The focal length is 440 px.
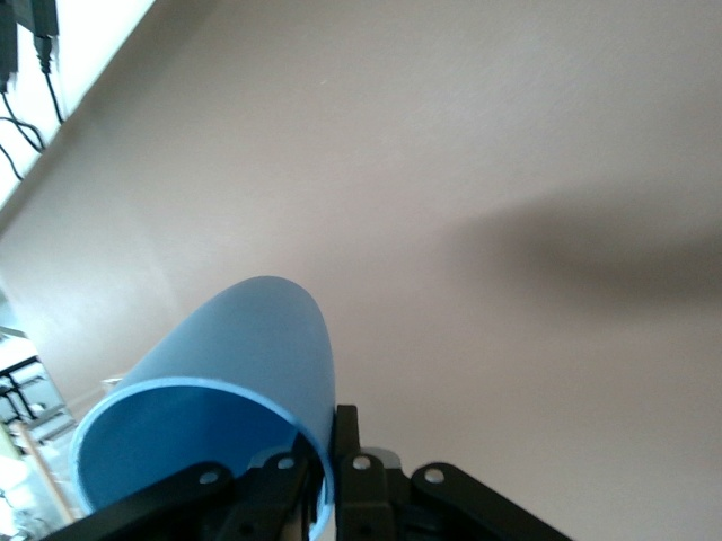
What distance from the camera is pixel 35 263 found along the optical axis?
90.3cm

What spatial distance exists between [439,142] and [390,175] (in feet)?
0.17

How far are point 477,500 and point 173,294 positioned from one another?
1.988ft

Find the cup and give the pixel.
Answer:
[226,395]

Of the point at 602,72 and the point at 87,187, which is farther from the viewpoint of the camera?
the point at 87,187

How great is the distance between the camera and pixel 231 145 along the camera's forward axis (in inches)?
17.66

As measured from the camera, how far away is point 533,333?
0.34m

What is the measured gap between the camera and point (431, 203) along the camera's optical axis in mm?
348

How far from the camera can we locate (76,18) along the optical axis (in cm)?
51.0

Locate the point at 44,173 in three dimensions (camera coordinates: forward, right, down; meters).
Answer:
(0.721, -0.532, -0.166)

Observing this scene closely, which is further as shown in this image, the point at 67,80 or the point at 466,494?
the point at 67,80

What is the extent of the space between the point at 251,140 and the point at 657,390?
403 mm

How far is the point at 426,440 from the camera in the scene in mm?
444

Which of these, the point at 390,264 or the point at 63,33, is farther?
the point at 63,33

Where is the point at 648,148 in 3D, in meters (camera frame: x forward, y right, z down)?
(0.257, 0.169, -0.074)

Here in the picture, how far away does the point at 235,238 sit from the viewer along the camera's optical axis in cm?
49.9

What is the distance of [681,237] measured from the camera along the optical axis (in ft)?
0.86

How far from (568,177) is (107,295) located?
0.76 metres
